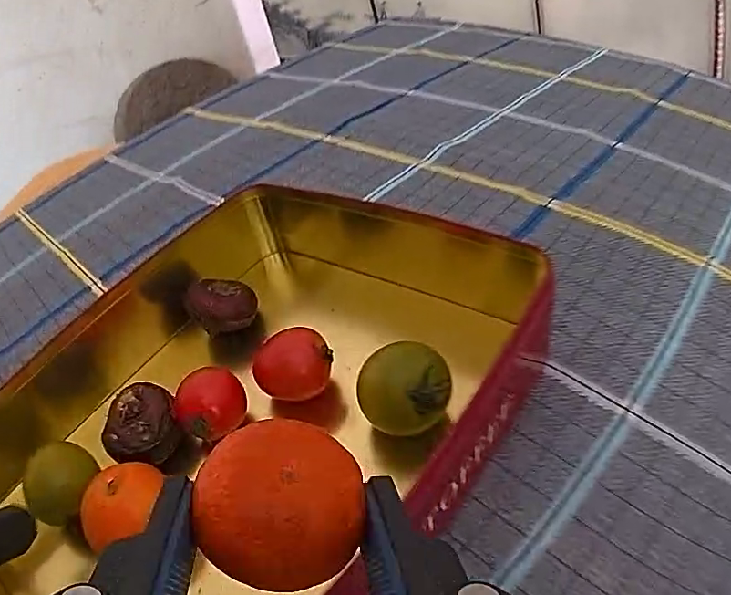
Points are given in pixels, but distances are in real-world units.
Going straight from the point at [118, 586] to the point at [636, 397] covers 8.1 in.
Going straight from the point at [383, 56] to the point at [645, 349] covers 19.0 in.
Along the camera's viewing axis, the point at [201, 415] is 8.3 in out.
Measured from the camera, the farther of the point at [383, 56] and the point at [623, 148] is the point at [383, 56].
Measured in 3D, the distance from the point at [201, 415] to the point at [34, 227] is 13.6 in.
